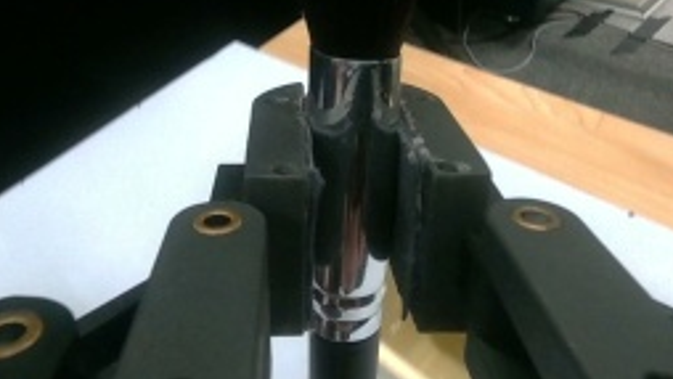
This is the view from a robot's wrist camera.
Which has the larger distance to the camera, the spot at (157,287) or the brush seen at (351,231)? Checking the spot at (157,287) against the brush seen at (351,231), the farther from the camera turns out to be the brush seen at (351,231).
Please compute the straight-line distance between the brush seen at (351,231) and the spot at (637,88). From the brush seen at (351,231) to the spot at (637,88) it is 153.9 cm.
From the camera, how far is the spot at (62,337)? The distance between the lens and the spot at (62,337) is 6.0 cm.
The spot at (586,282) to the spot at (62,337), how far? The spot at (62,337) lies at a distance from the spot at (586,282) of about 5.8 cm.
